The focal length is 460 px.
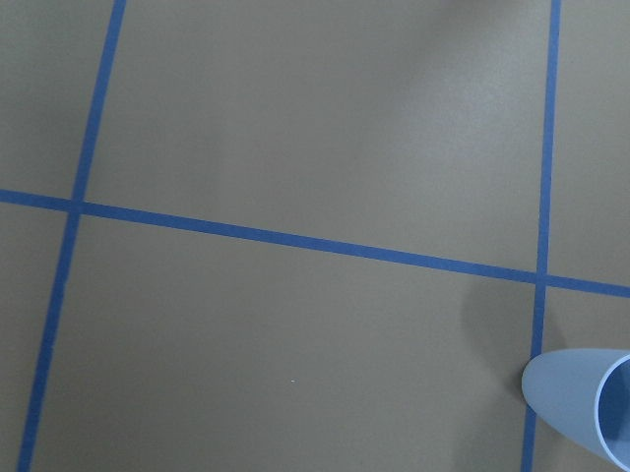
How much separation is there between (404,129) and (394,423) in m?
0.253

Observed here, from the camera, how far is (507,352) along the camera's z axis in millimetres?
395

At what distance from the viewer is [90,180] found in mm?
375

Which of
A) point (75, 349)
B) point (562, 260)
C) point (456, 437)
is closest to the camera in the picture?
point (75, 349)

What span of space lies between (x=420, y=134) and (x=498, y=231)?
0.364 feet

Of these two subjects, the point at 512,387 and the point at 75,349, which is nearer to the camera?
the point at 75,349

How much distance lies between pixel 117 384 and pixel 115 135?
20.3 centimetres

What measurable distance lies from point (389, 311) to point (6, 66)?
1.248 feet

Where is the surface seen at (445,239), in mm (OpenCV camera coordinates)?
(114, 1, 401)

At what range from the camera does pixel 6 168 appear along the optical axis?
0.370 m

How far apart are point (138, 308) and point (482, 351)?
11.39 inches

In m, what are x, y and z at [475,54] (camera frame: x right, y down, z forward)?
(0.149, -0.172, 0.425)

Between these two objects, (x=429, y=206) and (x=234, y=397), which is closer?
(x=234, y=397)

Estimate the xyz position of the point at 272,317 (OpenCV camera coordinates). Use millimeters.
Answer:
(-36, 65, 377)

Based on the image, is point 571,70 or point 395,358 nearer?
point 395,358

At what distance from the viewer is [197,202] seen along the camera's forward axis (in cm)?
38.2

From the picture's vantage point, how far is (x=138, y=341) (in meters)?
0.364

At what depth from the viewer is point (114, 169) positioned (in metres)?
0.378

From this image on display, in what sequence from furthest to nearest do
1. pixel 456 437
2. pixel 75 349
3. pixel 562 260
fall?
pixel 562 260 > pixel 456 437 > pixel 75 349

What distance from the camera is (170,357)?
0.365 meters

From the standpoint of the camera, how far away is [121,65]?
389 mm

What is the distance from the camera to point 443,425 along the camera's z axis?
382 mm

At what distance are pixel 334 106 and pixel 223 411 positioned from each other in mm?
273
